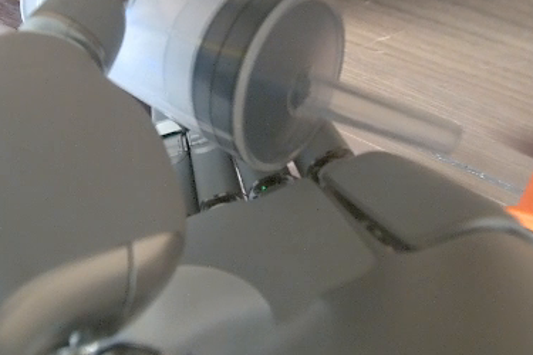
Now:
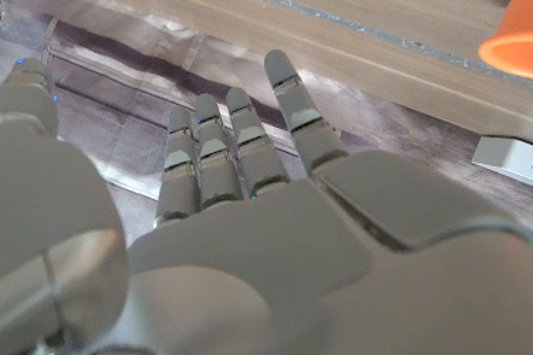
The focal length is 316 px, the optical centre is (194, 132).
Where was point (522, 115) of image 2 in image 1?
out of view
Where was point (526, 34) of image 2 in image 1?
out of view
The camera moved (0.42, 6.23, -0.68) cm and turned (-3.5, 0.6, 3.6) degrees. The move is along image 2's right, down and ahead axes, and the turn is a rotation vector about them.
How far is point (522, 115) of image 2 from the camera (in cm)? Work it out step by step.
In image 1: out of view, so can't triangulate
Estimated depth ≈ 37.2 cm
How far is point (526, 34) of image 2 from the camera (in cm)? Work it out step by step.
In image 1: out of view, so can't triangulate
Estimated depth ≈ 15.4 cm
